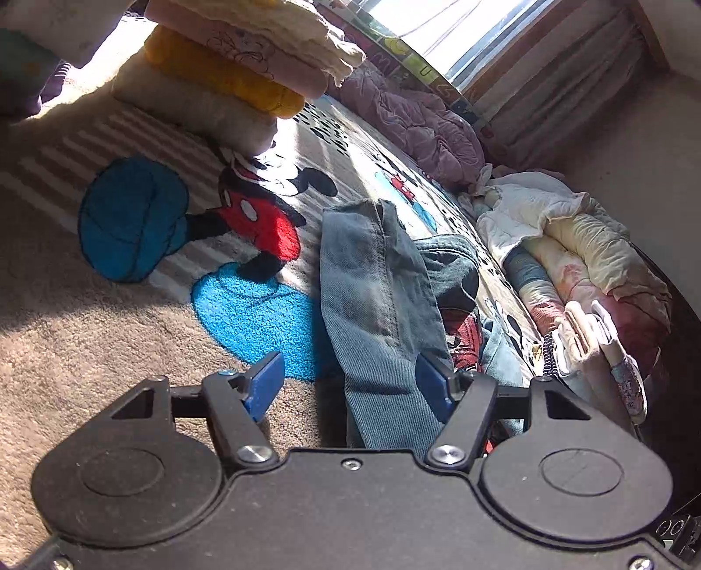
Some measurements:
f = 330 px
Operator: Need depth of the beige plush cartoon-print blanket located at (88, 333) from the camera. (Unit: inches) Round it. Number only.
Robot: 4
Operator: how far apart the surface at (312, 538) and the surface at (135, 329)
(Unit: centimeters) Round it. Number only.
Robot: 14
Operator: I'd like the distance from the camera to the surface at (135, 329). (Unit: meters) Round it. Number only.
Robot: 0.13
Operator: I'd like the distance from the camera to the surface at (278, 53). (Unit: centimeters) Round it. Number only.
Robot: 25
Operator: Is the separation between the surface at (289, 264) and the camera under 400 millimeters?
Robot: yes
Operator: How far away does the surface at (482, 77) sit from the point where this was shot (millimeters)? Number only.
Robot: 1441
